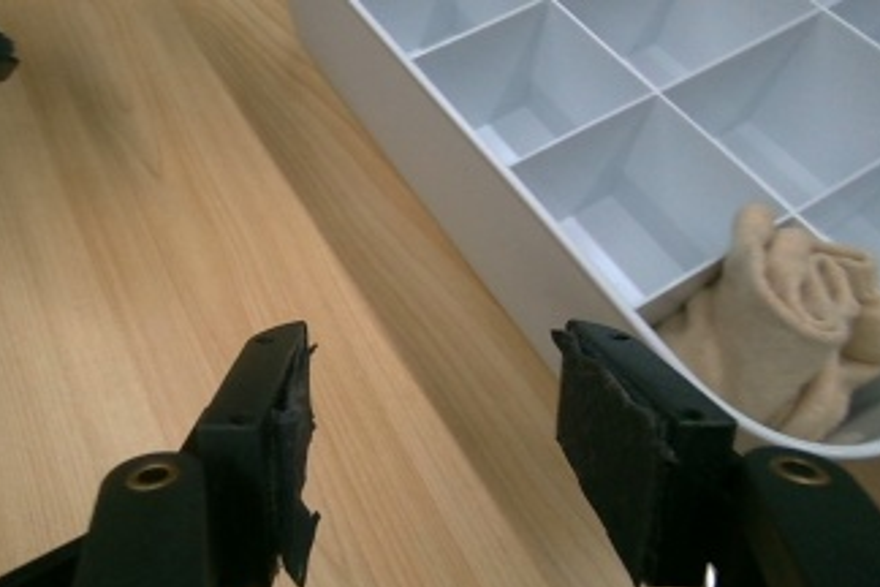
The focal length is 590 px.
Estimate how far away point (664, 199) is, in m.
0.225
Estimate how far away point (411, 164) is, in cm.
24.0
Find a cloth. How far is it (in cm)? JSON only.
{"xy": [791, 324], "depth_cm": 15.1}
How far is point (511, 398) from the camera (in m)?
0.219
